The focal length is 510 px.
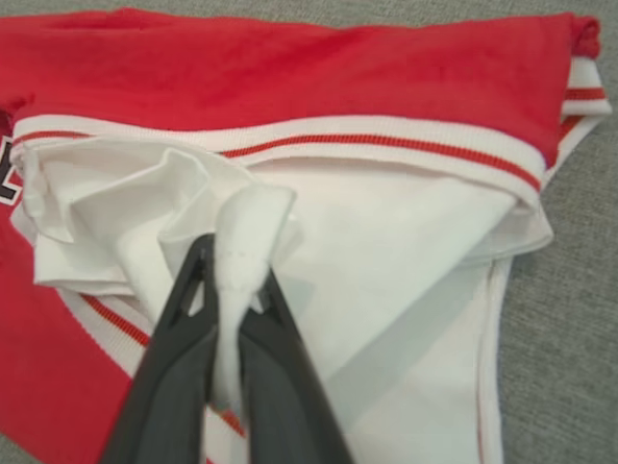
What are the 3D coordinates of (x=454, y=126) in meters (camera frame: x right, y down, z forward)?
(0.035, -0.026, 0.134)

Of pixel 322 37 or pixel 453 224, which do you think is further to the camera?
pixel 322 37

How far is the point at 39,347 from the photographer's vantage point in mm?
152

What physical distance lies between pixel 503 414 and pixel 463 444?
0.061 feet

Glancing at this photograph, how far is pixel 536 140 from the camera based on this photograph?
5.29 inches

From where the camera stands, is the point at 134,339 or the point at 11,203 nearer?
the point at 134,339

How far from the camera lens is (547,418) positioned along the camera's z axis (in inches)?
5.45

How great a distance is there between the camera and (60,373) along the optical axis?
14.8cm

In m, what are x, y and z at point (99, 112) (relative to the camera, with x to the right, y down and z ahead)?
(-0.069, -0.040, 0.163)

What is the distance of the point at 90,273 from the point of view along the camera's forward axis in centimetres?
13.3

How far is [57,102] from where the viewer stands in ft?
0.54

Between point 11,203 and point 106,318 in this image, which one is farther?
point 11,203

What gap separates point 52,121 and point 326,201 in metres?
0.09

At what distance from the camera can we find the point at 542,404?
0.14m

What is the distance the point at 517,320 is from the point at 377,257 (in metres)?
0.05

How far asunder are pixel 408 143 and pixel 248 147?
4.2 cm

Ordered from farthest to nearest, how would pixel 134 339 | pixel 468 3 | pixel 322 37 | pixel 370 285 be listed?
pixel 468 3 → pixel 322 37 → pixel 134 339 → pixel 370 285

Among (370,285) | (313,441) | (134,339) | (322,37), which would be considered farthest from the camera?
(322,37)

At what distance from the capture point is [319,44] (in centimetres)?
16.9

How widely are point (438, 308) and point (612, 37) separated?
0.12 m

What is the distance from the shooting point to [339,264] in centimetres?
12.6

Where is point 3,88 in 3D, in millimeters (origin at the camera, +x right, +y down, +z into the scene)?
(-112, -53, 173)
